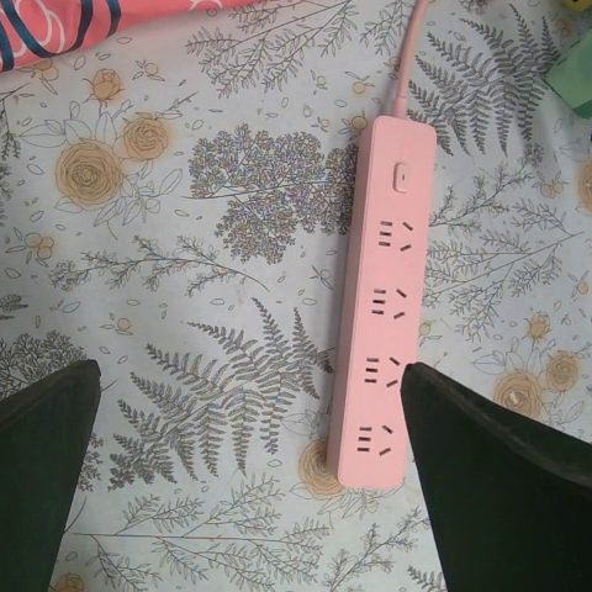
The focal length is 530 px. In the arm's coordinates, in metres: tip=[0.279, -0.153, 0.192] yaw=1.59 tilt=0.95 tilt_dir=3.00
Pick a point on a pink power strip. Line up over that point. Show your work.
Pink power strip: pixel (378, 345)
Spot straight below the gripper: (191, 348)
Error right in the picture ≈ 0.110 m
Error up in the picture ≈ 0.002 m
Picture right, in the arm's axes = (cos(yaw), sin(yaw)) = (cos(1.59), sin(1.59)) = (-0.019, 1.000)
Picture up, in the arm's axes = (-sin(yaw), cos(yaw)) = (-1.000, -0.019)
Move = error right · picture right + error up · picture up = 0.110 · (-0.019, 1.000) + 0.002 · (-1.000, -0.019) = (-0.004, 0.110) m
Goal = tip + move = (0.279, -0.153) + (-0.004, 0.110) = (0.275, -0.043) m
Length of the move = √((-0.004)² + 0.110²) = 0.110 m
Lined up to begin with (within 0.02 m)? 0.110 ≥ 0.02, so no
